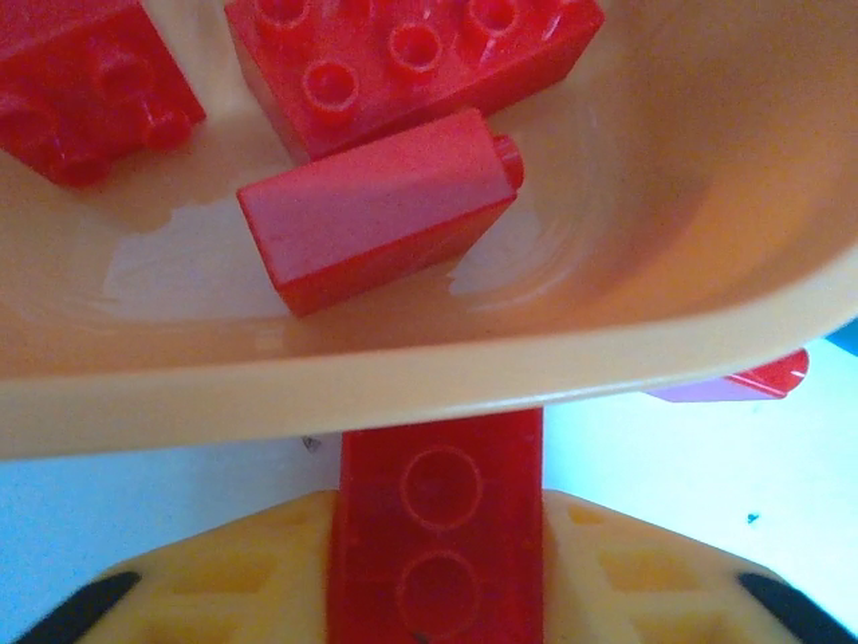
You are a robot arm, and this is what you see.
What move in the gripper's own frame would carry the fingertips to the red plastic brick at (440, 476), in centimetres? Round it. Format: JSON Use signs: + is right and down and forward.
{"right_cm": 0, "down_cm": -2, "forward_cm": -1}
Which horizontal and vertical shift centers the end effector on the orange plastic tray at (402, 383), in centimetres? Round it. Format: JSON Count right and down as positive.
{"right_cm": 0, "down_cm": -5}
